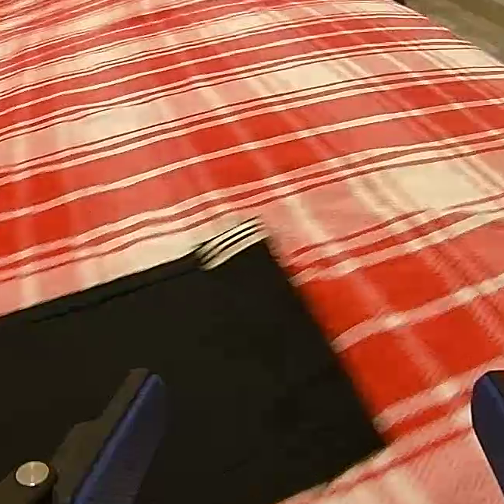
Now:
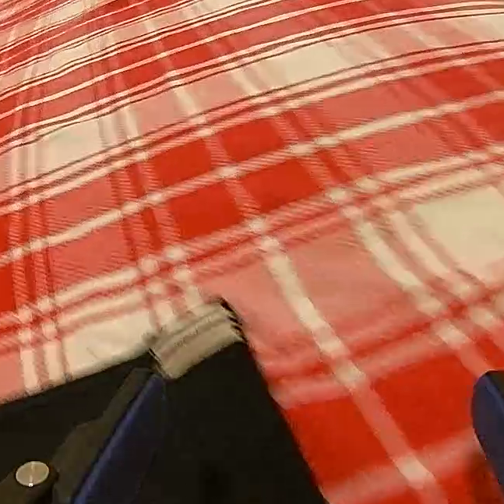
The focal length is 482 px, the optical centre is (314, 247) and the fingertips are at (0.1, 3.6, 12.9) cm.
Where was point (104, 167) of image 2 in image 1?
[147, 139]
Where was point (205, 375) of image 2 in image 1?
[240, 263]
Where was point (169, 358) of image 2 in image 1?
[212, 255]
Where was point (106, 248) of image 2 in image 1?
[155, 192]
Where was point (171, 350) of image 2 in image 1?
[215, 250]
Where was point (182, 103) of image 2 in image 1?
[209, 99]
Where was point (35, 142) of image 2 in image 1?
[80, 119]
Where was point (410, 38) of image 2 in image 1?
[387, 63]
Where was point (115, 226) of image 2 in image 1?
[162, 178]
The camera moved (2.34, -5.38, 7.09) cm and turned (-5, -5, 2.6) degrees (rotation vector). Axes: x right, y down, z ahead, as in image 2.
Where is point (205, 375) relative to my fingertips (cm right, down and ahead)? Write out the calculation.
Match in image 1: (240, 263)
Lens distortion: small
Corrected for the turn = (240, 263) rotated by (5, 5, -2.6) degrees = (282, 223)
Shift in y = 223 - 375 = -152 px
Pixels from centre = 223 - 247 = -24 px
Depth = (focal length * move down - pixels from centre * move ahead) / shift = (482 * (-5.38) - (-24) * 7.09) / (-152) = (-2593.16 - (-170.16)) / (-152) = -2423 / (-152) = 15.9 cm
Right of the camera: about -3.8 cm
Down from the camera: about 4.4 cm
From the fingertips = (right, down, depth) - fingertips = (-3.8, 4.4, 15.9) - (0.1, 3.6, 12.9) = (-3.9, 0.8, 3.0) cm
Is that point where the fingertips would close? no
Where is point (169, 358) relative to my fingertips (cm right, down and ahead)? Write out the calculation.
Match in image 1: (212, 255)
Lens distortion: small
Corrected for the turn = (212, 255) rotated by (5, 5, -2.6) degrees = (255, 217)
Shift in y = 217 - 358 = -141 px
Pixels from centre = 217 - 247 = -30 px
Depth = (focal length * move down - pixels from centre * move ahead) / shift = (482 * (-5.38) - (-30) * 7.09) / (-141) = (-2593.16 - (-212.7)) / (-141) = -2380.46 / (-141) = 16.9 cm
Right of the camera: about -5.4 cm
Down from the camera: about 4.1 cm
From the fingertips = (right, down, depth) - fingertips = (-5.4, 4.1, 16.9) - (0.1, 3.6, 12.9) = (-5.5, 0.5, 4.0) cm
Is that point where the fingertips would close? no
